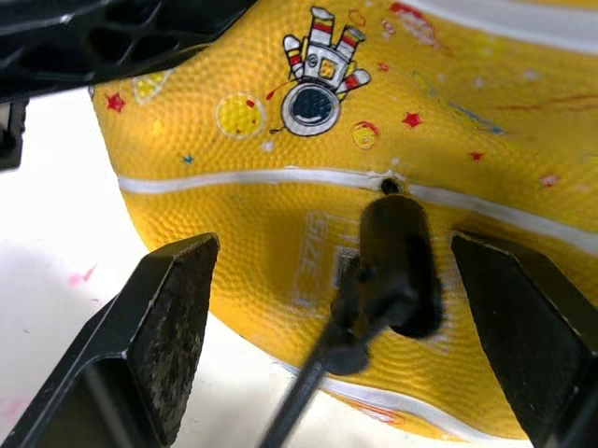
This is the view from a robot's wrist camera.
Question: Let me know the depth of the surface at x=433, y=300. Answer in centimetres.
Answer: Looks like 7.7 cm.

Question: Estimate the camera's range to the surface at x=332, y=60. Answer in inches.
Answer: It's 3.6 in away.

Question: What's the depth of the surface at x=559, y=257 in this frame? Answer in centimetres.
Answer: 8.4 cm, roughly.

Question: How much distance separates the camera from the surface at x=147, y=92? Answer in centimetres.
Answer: About 9.6 cm.

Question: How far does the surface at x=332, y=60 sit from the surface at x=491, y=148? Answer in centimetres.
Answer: That's roughly 4.4 cm.

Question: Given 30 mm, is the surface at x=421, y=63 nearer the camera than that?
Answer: no

